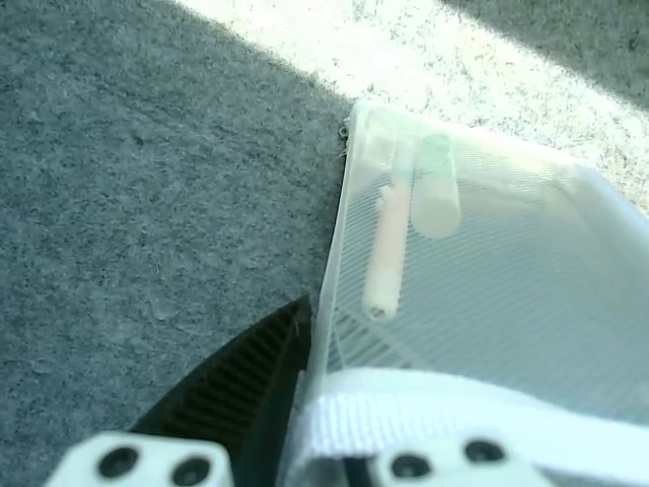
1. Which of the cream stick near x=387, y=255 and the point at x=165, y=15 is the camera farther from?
The point at x=165, y=15
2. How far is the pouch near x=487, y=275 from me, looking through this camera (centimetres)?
18.0 centimetres
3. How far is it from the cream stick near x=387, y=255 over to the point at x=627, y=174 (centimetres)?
18.9 centimetres
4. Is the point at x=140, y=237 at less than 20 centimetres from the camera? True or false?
False
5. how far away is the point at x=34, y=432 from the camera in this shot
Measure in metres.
0.238 metres
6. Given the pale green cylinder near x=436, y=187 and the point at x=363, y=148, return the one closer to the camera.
The pale green cylinder near x=436, y=187
